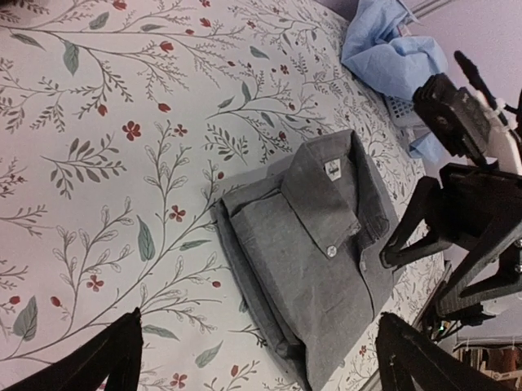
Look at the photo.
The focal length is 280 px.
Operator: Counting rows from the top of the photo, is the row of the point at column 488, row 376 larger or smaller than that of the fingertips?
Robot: The row number is larger for the point at column 488, row 376.
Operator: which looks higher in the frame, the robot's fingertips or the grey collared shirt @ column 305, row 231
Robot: The grey collared shirt @ column 305, row 231 is higher in the frame.
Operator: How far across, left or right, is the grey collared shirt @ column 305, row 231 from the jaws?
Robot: To line the gripper up with the grey collared shirt @ column 305, row 231, it needs to move 0.045 m to the right.
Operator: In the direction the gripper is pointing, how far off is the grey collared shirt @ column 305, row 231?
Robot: Along where the gripper points, the separation between its tips and the grey collared shirt @ column 305, row 231 is 0.161 m.
